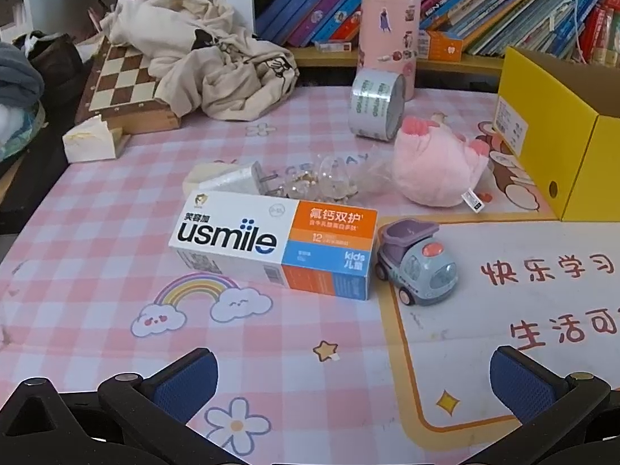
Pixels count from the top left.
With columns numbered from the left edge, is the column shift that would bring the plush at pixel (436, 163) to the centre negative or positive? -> Negative.
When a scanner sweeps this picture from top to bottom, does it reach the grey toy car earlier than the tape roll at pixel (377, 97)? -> No.
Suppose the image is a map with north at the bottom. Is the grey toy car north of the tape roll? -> Yes.
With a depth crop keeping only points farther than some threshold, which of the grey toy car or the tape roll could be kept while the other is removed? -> The tape roll.
